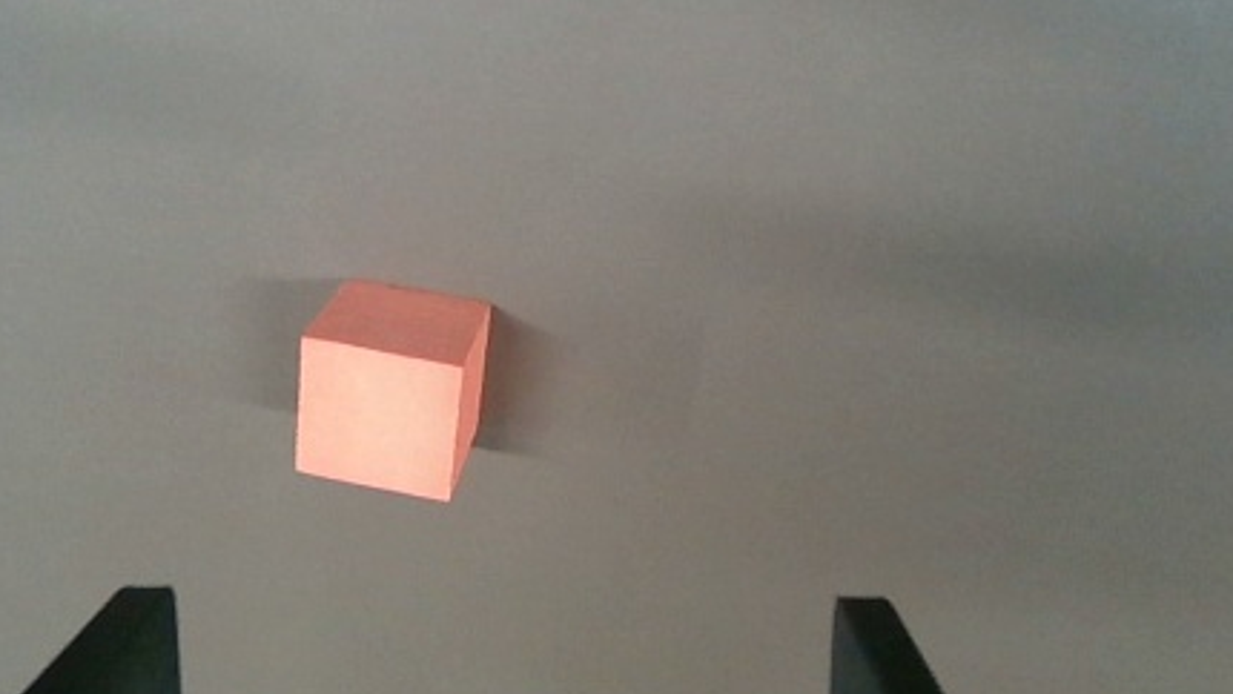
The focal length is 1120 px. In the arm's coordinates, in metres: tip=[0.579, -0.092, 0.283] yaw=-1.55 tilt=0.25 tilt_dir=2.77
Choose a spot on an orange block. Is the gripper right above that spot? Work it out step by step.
Orange block: at (391, 388)
Where the gripper would land: (620, 161)
Gap right in the picture ≈ -0.084 m
Gap up in the picture ≈ -0.074 m
Picture right, in the arm's axes = (cos(yaw), sin(yaw)) = (cos(-1.55), sin(-1.55)) = (0.021, -1.000)
Picture up, in the arm's axes = (-sin(yaw), cos(yaw)) = (1.000, 0.021)
Move = gap right · picture right + gap up · picture up = -0.084 · (0.021, -1.000) + (-0.074) · (1.000, 0.021) = (-0.076, 0.082) m
Target = tip + move = (0.579, -0.092) + (-0.076, 0.082) = (0.503, -0.010) m
Length of the move = √((-0.076)² + 0.082²) = 0.112 m
Lined up (within 0.02 m)? 0.112 ≥ 0.02, so no
